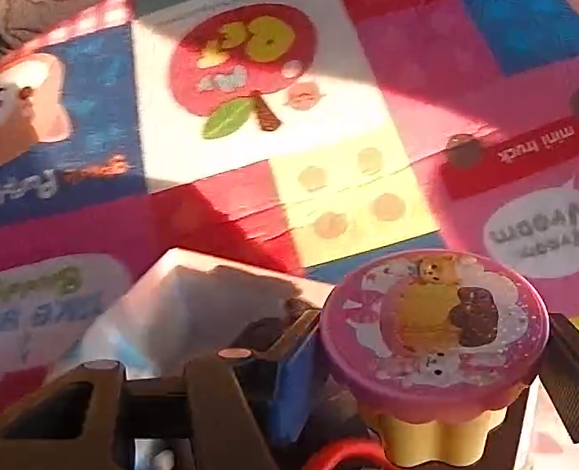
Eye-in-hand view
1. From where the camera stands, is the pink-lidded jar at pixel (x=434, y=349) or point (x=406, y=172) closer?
pink-lidded jar at pixel (x=434, y=349)
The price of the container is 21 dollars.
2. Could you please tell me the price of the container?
21 dollars
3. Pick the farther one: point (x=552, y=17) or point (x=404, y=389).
point (x=552, y=17)
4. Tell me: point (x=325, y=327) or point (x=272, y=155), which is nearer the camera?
point (x=325, y=327)
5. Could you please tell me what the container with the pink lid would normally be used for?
Holding small items or treats
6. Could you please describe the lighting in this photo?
Bright, warm light falls across parts of the scene, with strong shadows elsewhere.
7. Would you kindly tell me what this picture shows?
A gripper is near a yellow container with a decorated pink lid, above a pale open box on a colourful patchwork-patterned surface with cartoon pictures.
